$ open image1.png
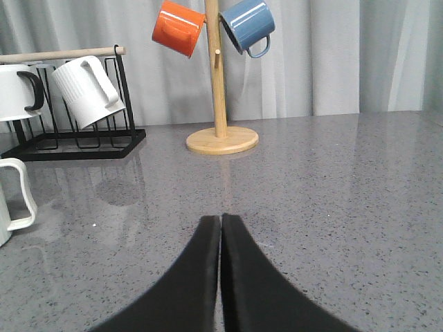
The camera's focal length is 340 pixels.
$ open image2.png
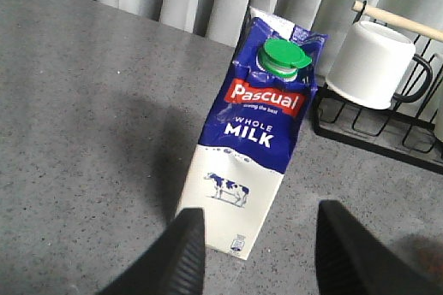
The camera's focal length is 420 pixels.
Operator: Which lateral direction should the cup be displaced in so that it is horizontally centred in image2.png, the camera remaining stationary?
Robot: Left.
